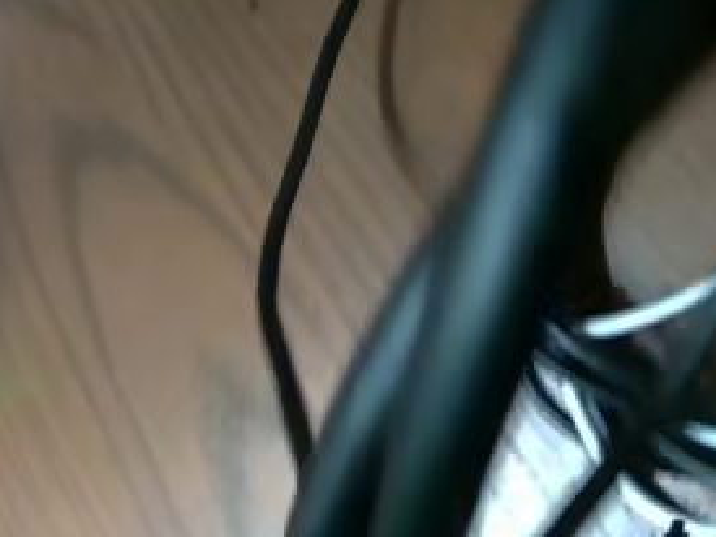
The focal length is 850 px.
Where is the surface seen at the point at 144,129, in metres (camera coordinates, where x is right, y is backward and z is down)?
(-0.067, -0.280, -0.044)

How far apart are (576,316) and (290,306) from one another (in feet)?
0.282

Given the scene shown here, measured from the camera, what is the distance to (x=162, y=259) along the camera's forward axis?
272 mm

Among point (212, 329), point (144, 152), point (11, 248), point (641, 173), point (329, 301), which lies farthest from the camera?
point (11, 248)

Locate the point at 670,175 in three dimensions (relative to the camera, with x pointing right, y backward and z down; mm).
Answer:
(68, -178, -20)

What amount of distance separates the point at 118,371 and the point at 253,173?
0.273 ft

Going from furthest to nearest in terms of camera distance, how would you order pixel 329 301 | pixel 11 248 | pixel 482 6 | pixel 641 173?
pixel 11 248 → pixel 329 301 → pixel 482 6 → pixel 641 173

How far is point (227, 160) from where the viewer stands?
25.8 centimetres

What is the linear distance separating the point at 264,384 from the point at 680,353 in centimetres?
11.9

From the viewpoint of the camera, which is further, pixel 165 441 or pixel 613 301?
pixel 165 441

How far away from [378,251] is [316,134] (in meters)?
0.039

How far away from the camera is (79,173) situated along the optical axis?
299 mm

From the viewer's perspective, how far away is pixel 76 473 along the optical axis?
292 millimetres

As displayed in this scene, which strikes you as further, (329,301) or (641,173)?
(329,301)

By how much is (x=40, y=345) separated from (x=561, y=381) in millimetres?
198

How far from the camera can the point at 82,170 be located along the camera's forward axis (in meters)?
0.298

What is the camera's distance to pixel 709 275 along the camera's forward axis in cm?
17.1

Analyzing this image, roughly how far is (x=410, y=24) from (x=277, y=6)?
4.7 centimetres

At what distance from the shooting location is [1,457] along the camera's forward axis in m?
0.317

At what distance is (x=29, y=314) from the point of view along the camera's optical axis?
312 mm

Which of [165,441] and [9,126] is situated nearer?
[165,441]

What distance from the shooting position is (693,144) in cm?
17.6

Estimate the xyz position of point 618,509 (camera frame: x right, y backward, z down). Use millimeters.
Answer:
(58, -179, 53)
